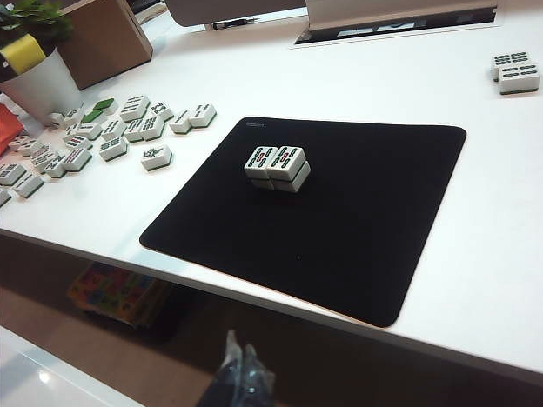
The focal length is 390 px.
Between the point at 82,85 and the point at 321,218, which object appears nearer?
the point at 321,218

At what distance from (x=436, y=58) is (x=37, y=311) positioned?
1.822 m

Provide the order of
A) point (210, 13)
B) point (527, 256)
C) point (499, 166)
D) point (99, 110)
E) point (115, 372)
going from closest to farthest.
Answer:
1. point (527, 256)
2. point (499, 166)
3. point (99, 110)
4. point (210, 13)
5. point (115, 372)

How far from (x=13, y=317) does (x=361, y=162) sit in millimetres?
1851

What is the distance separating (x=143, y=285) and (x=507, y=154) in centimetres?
118.4

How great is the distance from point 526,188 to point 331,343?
918 mm

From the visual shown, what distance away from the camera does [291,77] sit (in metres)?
0.745

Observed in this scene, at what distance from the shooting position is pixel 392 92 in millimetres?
602

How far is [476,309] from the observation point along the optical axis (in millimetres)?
338

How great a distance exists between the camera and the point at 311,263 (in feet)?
1.402

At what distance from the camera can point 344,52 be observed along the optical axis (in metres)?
0.741

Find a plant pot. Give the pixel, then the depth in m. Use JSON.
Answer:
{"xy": [38, 79], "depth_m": 0.899}

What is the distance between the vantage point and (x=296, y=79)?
2.404 feet

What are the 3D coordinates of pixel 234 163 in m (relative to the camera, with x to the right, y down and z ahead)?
(-0.057, -0.062, 0.606)

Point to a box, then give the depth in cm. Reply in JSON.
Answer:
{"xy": [104, 36], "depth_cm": 100.6}

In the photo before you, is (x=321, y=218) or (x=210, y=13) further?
(x=210, y=13)

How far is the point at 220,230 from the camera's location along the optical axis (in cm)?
51.3

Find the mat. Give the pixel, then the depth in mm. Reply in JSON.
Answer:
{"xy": [318, 218], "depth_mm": 468}

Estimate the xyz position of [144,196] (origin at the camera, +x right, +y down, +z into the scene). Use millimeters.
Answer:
(-199, -10, 628)

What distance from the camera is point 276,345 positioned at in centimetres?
125.6
